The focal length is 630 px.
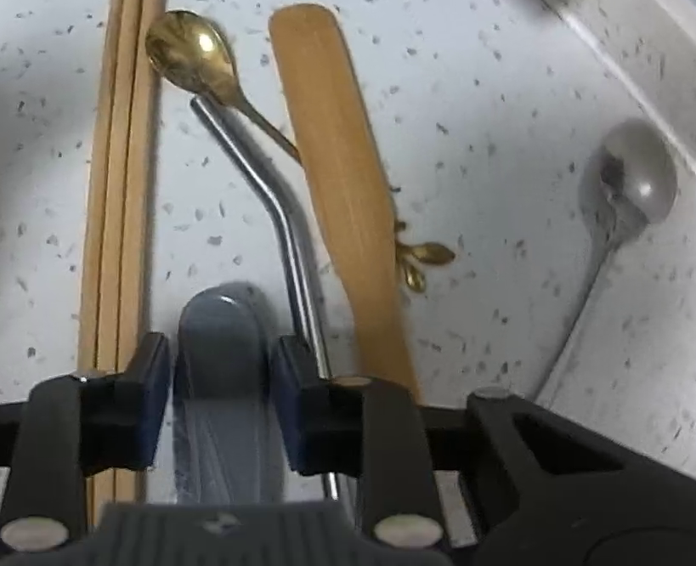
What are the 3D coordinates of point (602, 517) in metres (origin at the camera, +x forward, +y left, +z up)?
(0.066, -0.030, -0.027)

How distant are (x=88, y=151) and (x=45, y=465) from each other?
15.5 centimetres

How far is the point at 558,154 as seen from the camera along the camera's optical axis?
21.2 cm

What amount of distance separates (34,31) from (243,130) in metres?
0.094

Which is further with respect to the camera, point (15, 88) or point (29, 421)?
point (15, 88)

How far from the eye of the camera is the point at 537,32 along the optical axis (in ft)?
0.733

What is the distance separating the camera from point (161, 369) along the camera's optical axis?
0.114m

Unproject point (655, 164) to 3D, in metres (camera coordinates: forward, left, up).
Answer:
(0.209, -0.113, 0.039)

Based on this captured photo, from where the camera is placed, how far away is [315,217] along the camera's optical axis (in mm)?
197

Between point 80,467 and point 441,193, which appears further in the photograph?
point 441,193

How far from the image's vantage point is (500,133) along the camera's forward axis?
0.212 meters

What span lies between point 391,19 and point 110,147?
0.112 meters

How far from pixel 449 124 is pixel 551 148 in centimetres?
3.8

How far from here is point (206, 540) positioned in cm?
6.1

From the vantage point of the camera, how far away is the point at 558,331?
0.203 meters

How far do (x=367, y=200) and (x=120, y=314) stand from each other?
84 millimetres

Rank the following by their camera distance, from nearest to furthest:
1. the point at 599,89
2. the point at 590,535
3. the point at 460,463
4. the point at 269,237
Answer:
the point at 590,535 < the point at 460,463 < the point at 269,237 < the point at 599,89

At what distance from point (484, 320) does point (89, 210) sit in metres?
0.130

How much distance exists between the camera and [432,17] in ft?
0.727

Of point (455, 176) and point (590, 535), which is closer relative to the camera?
point (590, 535)

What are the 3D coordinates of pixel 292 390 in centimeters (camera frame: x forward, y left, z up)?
(10.3, 0.9, -1.8)

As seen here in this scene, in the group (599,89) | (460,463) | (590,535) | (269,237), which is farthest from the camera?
(599,89)

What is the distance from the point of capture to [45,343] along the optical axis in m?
0.182
